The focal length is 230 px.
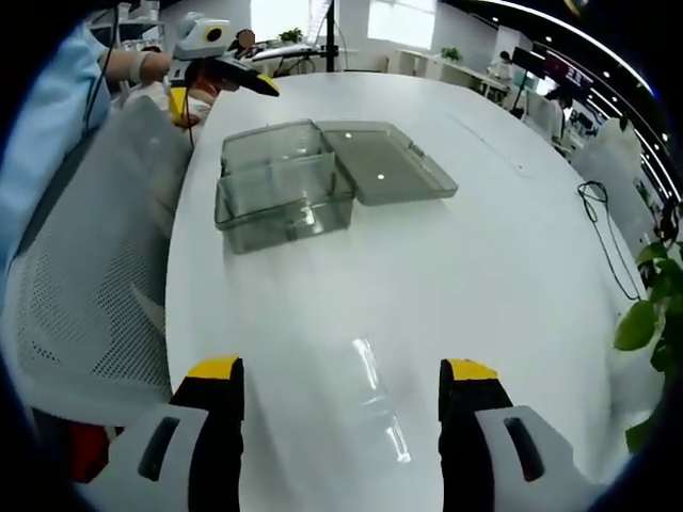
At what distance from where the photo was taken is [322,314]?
16.5 cm

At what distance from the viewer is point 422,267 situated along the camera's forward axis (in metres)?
0.190

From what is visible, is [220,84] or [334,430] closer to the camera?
[334,430]

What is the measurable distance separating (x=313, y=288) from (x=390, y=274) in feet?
0.211

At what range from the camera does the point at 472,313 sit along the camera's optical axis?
0.167 metres

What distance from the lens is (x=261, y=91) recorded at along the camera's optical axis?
237mm

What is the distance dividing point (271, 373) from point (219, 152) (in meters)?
0.329

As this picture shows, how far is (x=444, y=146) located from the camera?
0.323m

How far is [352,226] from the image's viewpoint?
8.33 inches

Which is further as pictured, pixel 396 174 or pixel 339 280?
pixel 396 174

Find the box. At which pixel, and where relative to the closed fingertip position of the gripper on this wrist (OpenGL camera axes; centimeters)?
(283, 196), offset (-6.3, 12.6, -8.9)

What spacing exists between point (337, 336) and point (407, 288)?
0.069 meters

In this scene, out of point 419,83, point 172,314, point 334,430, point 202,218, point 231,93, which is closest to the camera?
point 334,430

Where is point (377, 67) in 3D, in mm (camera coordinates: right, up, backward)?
(720, 3997, -3357)

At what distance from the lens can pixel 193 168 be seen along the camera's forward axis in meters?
0.269

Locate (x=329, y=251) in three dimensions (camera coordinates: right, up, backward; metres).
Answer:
(-0.011, 0.008, -0.195)

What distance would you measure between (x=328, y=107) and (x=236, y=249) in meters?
0.380

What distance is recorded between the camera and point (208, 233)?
0.202m
